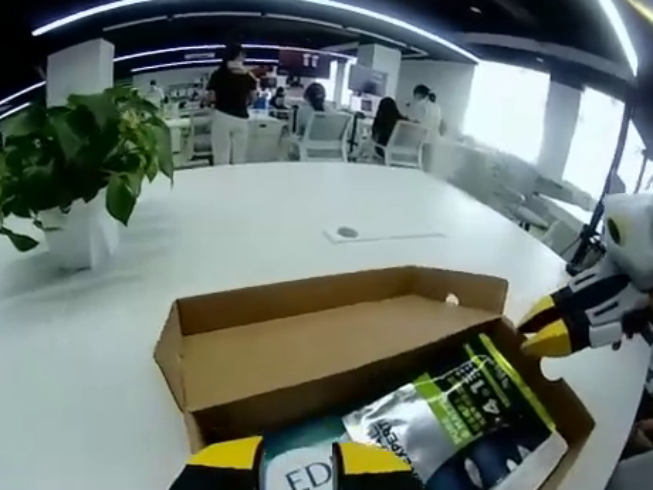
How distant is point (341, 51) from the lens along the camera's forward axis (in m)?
5.443

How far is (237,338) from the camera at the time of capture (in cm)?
26.1

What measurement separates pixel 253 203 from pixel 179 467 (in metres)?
0.566

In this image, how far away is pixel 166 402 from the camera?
0.219 meters

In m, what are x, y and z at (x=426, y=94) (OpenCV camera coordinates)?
(1.169, -1.794, 3.049)

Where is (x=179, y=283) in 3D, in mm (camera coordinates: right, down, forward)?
(-204, 48, 380)

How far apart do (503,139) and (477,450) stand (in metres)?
5.107

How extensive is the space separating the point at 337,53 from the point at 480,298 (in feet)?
21.787

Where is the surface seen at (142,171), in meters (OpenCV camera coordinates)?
(-0.285, -0.131, 0.403)

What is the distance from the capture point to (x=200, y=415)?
141 millimetres

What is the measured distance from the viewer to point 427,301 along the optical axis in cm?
34.6

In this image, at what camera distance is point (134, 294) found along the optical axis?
0.346 m

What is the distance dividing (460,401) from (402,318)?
0.365 feet

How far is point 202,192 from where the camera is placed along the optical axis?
0.712 meters

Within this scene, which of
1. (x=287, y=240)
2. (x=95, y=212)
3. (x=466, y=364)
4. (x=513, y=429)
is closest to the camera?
(x=513, y=429)

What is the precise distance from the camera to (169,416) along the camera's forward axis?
20.7 centimetres

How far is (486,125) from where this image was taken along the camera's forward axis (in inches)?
168.05

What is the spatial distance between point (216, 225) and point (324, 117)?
2223 millimetres

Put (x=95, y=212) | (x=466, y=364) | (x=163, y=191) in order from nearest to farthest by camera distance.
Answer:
1. (x=466, y=364)
2. (x=95, y=212)
3. (x=163, y=191)

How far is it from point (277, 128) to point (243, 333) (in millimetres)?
2878

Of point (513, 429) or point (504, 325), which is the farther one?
point (504, 325)

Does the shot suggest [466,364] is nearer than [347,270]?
Yes

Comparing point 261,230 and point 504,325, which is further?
point 261,230
